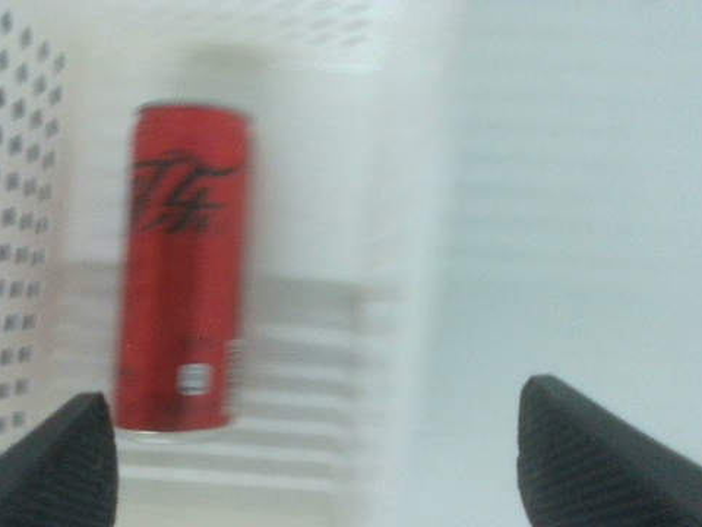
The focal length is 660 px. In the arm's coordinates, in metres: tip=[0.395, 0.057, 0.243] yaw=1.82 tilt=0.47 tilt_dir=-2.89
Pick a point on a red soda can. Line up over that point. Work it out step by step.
Red soda can: at (190, 169)
Spot straight below the gripper: (318, 369)
Error right in the picture: about -0.048 m
Error up in the picture: about 0.083 m
Picture right, in the arm's axes = (cos(yaw), sin(yaw)) = (cos(1.82), sin(1.82)) = (-0.247, 0.969)
Picture up, in the arm's axes = (-sin(yaw), cos(yaw)) = (-0.969, -0.247)
Move = error right * picture right + error up * picture up = -0.048 * (-0.247, 0.969) + 0.083 * (-0.969, -0.247) = (-0.069, -0.067) m
Goal = tip + move = (0.395, 0.057) + (-0.069, -0.067) = (0.326, -0.010) m
Length of the move = sqrt((-0.069)^2 + (-0.067)^2) = 0.096 m
Lined up to begin with (within 0.02 m)? 0.096 >= 0.02, so no
